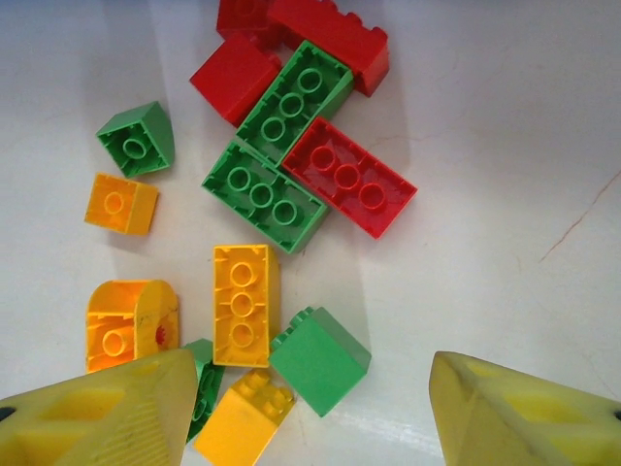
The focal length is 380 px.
<question>Depth reading at the green brick at [320, 359]?
(A) 6.1 cm
(B) 3.6 cm
(C) 10.5 cm
(D) 18.1 cm</question>
<answer>D</answer>
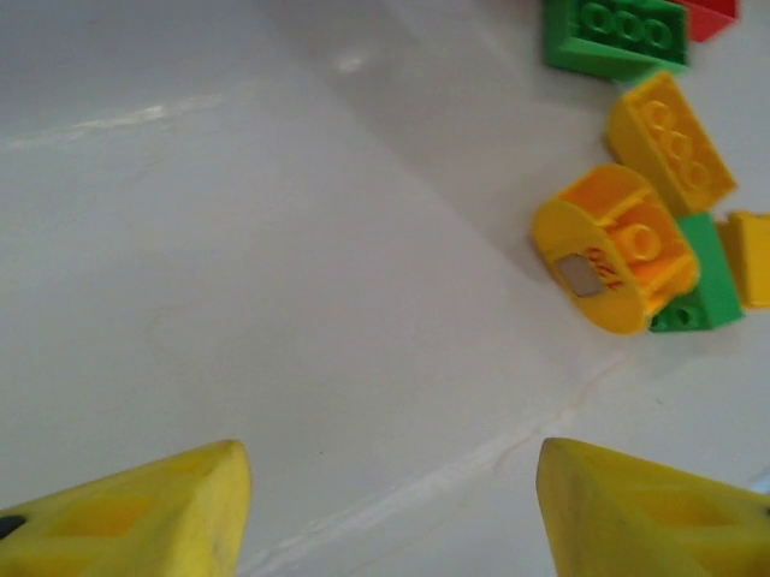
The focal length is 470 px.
<question>Depth reading at the green brick at [710, 287]?
(A) 49.7 cm
(B) 30.9 cm
(C) 11.9 cm
(D) 19.2 cm</question>
<answer>D</answer>
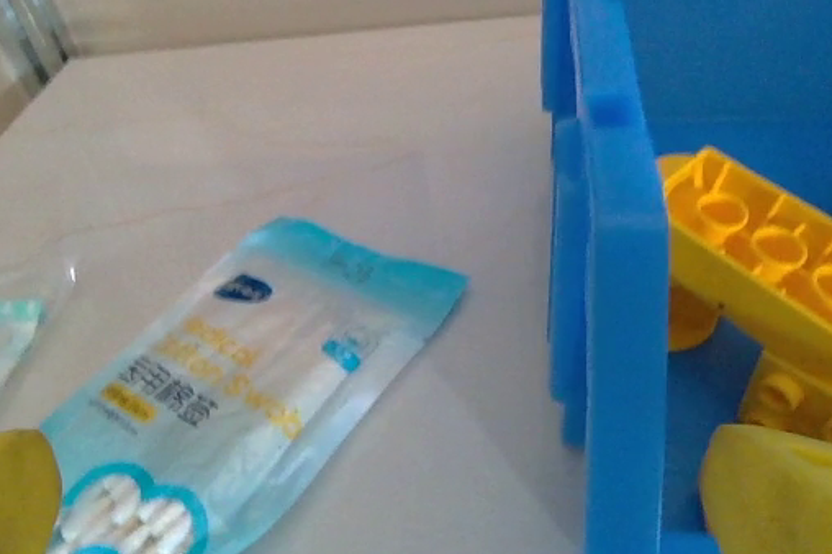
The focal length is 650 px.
<question>Depth reading at the cotton-swab packet?
(A) 20.5 cm
(B) 33.7 cm
(C) 55.5 cm</question>
<answer>A</answer>
